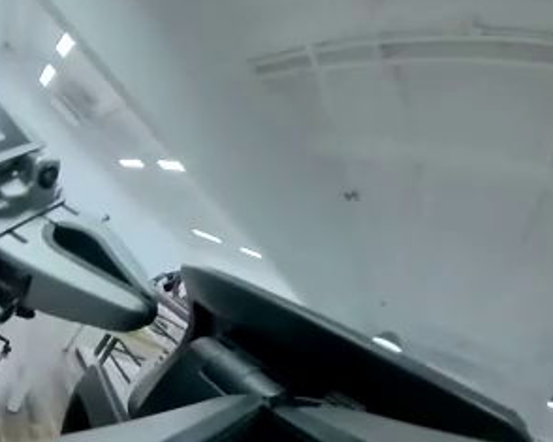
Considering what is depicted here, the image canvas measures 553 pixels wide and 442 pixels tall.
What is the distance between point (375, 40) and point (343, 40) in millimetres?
277

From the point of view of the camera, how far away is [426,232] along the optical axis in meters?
3.628

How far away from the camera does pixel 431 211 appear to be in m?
3.346

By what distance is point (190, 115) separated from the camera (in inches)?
105.57

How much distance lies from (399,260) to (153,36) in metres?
4.351

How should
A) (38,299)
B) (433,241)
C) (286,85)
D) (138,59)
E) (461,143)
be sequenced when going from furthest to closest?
(433,241), (286,85), (461,143), (138,59), (38,299)

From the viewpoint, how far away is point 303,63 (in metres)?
2.587

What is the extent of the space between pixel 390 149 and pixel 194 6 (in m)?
2.426

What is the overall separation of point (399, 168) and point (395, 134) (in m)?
0.455

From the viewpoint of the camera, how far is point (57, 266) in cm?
13.9

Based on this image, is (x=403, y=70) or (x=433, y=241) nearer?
(x=403, y=70)

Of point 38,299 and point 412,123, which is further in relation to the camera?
point 412,123

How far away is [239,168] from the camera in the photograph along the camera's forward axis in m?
3.276

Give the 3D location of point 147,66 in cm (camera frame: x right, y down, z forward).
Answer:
(-110.8, -138.2, 223.2)

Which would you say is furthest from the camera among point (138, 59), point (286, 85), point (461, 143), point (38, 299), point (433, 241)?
point (433, 241)

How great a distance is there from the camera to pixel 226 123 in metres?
2.977

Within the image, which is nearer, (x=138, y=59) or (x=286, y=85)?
(x=138, y=59)

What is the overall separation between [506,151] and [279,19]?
2.399 metres

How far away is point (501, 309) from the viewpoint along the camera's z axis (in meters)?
3.697

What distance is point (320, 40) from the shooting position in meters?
2.292

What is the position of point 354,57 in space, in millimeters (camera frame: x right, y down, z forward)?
(670, -1414, 2265)

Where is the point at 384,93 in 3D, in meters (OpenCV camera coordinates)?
(1.026, -1.232, 2.546)

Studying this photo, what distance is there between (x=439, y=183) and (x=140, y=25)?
11.024 feet
